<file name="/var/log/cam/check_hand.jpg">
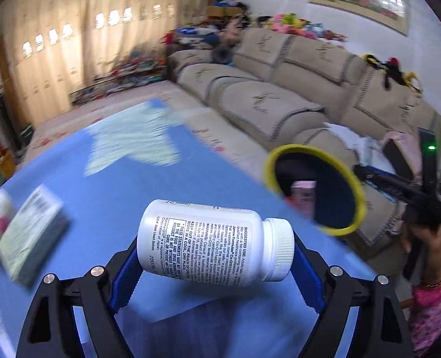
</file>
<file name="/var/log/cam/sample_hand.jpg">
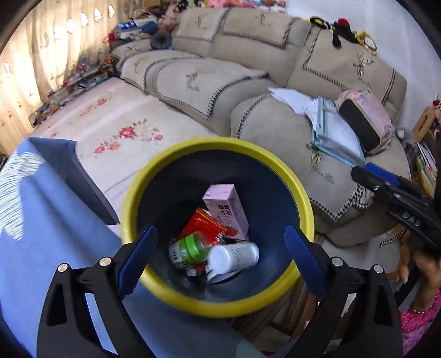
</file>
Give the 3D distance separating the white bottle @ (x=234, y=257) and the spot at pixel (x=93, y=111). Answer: around 1595 millimetres
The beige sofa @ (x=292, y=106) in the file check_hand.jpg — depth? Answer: around 1025 millimetres
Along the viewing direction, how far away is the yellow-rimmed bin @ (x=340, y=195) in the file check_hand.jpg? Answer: around 379 millimetres
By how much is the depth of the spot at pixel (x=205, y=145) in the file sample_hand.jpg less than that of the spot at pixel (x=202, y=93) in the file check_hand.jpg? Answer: 1261 millimetres
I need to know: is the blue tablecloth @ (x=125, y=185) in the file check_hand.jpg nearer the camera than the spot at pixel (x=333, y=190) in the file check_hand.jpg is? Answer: yes
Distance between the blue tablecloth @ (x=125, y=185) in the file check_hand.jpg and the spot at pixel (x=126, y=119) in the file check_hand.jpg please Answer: around 150 millimetres
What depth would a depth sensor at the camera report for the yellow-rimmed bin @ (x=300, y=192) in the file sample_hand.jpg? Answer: around 208 millimetres
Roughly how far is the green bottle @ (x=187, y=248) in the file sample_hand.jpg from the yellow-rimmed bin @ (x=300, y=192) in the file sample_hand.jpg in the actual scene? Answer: around 204 millimetres
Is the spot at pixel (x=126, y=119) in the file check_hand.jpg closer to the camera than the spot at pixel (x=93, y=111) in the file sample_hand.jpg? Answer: yes
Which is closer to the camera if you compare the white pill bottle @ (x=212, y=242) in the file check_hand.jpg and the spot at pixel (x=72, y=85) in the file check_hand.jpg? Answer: the white pill bottle @ (x=212, y=242) in the file check_hand.jpg
